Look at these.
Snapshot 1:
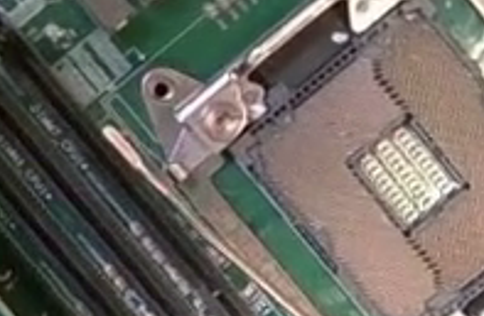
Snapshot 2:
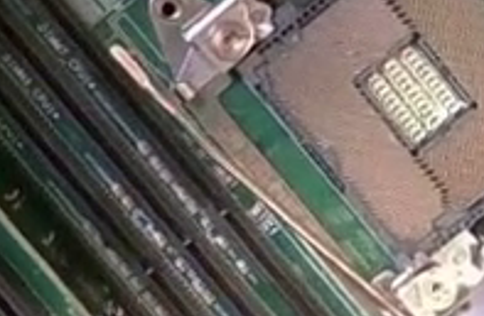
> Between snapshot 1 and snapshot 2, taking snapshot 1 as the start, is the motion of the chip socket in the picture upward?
yes
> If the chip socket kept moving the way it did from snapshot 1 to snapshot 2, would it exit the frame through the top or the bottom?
the top
